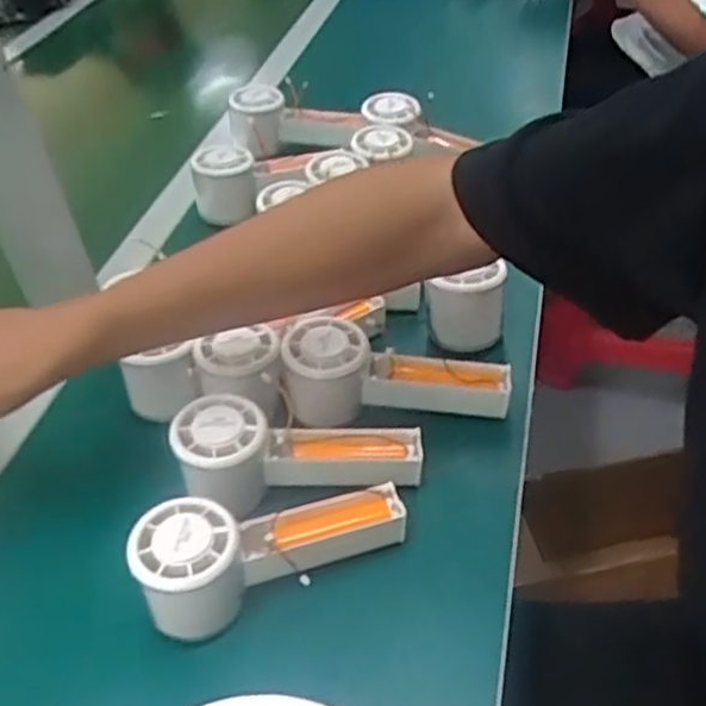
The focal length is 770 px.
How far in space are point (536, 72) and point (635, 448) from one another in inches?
26.45

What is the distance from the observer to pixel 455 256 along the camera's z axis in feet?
1.38

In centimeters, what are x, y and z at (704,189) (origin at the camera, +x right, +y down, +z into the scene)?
(13.7, -6.4, 30.1)

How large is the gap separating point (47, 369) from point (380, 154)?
14.77 inches

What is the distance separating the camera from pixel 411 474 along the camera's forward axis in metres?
0.47

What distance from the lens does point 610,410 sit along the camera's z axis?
4.632ft

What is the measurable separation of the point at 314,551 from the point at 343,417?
4.90 inches

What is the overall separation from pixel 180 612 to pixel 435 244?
240 millimetres

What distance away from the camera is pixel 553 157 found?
35.7 centimetres

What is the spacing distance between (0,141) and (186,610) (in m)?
0.36

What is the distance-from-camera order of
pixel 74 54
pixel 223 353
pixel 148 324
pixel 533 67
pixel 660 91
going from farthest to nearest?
pixel 74 54 > pixel 533 67 > pixel 223 353 > pixel 148 324 > pixel 660 91

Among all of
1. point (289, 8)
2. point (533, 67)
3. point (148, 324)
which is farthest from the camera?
point (289, 8)

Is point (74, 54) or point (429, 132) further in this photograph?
point (74, 54)

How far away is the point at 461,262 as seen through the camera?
42.7cm

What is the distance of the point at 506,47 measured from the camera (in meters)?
1.06

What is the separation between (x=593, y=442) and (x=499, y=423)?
0.94 m

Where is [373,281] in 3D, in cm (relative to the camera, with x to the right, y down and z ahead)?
(1.1, -4.0, 42.6)

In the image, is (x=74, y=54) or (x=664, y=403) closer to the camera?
(x=74, y=54)

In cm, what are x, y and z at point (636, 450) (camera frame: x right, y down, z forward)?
(50.1, 17.2, 136.6)

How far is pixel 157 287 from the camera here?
0.41 metres

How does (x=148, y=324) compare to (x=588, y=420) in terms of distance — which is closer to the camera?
(x=148, y=324)

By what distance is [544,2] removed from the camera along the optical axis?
3.565 feet

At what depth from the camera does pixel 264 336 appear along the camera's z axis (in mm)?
514
